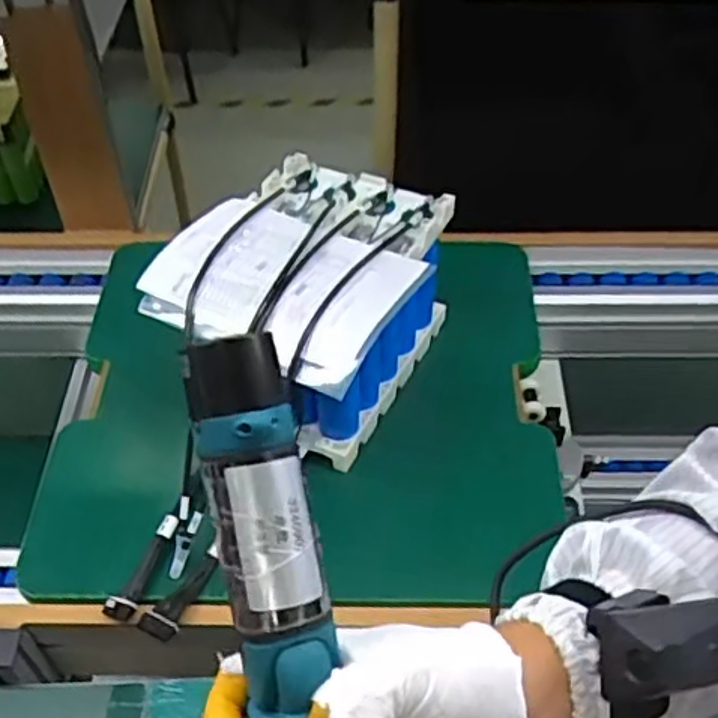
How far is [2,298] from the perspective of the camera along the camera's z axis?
1.034 meters

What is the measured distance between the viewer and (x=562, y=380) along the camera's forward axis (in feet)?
3.600

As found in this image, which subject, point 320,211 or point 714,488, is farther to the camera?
point 320,211

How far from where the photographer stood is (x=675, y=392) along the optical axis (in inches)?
45.28

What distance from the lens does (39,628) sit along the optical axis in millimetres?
697

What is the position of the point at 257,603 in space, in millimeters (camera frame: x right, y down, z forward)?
(-35, 84, 274)

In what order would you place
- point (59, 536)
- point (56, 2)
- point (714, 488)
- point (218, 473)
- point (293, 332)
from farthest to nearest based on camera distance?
point (56, 2), point (59, 536), point (293, 332), point (714, 488), point (218, 473)

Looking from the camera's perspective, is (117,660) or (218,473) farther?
(117,660)

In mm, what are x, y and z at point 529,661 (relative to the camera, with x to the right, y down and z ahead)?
(67, 119, 311)

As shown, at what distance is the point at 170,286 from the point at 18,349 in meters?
0.425

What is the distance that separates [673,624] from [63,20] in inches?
32.66

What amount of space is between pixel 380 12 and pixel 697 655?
840mm

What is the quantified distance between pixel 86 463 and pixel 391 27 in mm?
577

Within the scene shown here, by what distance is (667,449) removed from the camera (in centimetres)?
127.7

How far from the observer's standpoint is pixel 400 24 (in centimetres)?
98.3

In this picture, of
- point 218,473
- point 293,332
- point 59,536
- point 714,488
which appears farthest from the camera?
point 59,536

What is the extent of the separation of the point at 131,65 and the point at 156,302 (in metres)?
1.867

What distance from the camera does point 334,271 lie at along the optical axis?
73.9 cm

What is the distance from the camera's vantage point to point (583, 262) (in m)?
1.047

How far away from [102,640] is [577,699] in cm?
52.3

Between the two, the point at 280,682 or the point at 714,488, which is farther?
the point at 714,488

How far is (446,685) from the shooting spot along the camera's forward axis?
0.278m

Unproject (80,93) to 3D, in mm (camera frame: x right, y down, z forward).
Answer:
(-293, -268, 941)
